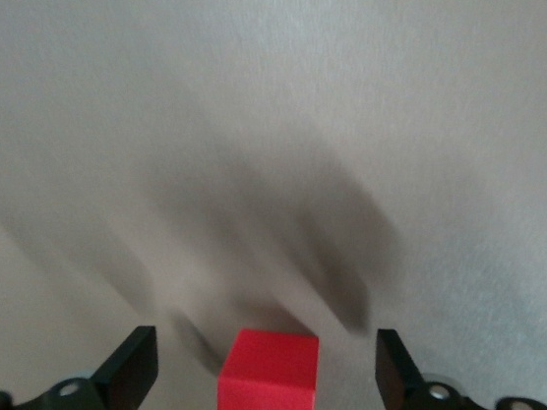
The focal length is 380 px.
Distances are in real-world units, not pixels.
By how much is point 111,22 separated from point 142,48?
14 millimetres

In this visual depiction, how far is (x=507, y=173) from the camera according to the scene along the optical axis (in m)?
0.12

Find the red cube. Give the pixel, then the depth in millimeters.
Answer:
(269, 382), 118 millimeters

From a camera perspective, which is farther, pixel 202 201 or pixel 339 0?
pixel 202 201

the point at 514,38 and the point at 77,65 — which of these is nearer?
the point at 514,38

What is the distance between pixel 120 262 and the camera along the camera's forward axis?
15.4 centimetres

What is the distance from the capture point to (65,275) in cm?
16.0

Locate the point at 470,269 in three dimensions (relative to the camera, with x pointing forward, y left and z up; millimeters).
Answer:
(133, -71, -23)

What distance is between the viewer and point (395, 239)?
135mm

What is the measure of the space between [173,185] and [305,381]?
0.273ft

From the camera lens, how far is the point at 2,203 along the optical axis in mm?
158

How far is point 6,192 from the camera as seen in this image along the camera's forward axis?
6.17 inches

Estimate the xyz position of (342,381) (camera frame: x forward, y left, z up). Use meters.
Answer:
(0.149, -0.028, -0.070)

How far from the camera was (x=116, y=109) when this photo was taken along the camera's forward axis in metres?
0.14

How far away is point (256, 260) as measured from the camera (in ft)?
0.47

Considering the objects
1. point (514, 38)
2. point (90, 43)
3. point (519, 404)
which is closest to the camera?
point (519, 404)

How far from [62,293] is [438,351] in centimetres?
15.3

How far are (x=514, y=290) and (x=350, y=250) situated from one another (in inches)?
2.37
